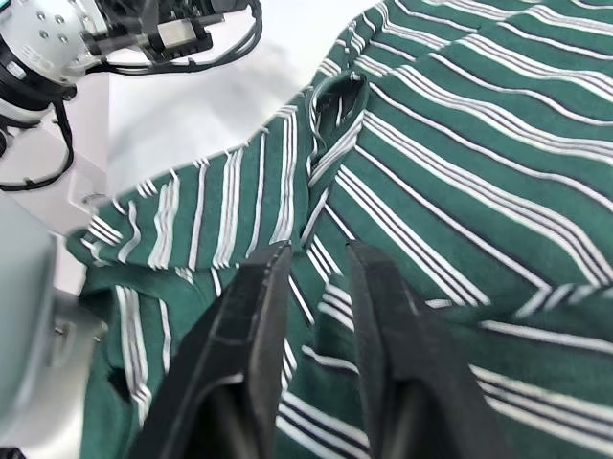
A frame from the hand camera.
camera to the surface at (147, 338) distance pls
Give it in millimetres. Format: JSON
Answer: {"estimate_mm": 166}
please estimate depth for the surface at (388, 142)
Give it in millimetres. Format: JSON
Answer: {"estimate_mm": 169}
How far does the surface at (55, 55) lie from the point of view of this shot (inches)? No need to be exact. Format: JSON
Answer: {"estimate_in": 8}
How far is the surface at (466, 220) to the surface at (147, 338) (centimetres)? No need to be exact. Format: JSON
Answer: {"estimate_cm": 18}
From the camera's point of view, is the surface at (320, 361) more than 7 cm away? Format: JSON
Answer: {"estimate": true}
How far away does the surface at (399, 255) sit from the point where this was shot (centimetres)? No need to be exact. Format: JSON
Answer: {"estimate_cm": 13}
